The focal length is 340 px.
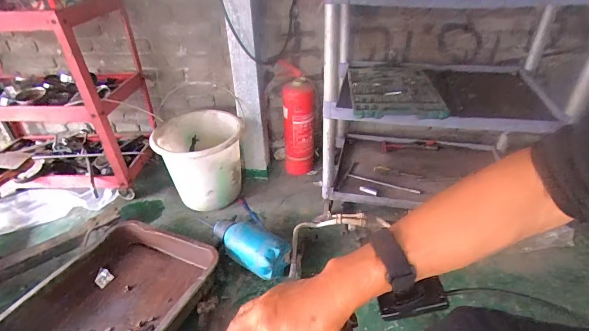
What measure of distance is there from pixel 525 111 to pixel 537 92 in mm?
85

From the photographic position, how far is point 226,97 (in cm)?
144.9

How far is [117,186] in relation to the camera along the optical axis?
130.8 cm

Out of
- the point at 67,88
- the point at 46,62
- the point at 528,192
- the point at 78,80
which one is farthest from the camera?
the point at 46,62

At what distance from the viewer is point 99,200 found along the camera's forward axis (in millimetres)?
1311

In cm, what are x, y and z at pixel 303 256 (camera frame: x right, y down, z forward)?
(3.1, 31.8, 119.8)

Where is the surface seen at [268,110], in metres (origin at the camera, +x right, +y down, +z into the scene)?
(-0.111, -0.239, 1.486)

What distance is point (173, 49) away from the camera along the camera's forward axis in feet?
4.28

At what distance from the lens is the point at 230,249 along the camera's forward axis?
1092 millimetres

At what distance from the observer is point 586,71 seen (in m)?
0.86

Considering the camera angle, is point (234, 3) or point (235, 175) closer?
point (234, 3)

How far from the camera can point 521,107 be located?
52.50 inches

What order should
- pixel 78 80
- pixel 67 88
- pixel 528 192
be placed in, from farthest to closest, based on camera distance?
pixel 67 88, pixel 78 80, pixel 528 192

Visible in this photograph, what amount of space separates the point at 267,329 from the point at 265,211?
3.243 feet

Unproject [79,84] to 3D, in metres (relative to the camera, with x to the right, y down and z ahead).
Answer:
(-0.664, -0.250, 1.058)

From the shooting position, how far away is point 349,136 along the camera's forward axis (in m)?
1.48

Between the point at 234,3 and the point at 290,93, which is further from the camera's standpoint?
the point at 290,93

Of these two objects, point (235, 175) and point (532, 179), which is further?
point (235, 175)

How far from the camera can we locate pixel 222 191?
126.4cm

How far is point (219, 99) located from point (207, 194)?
0.43 metres

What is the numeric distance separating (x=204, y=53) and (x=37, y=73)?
0.70 metres

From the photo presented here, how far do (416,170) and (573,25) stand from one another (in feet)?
2.52

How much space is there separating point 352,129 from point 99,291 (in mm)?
1101
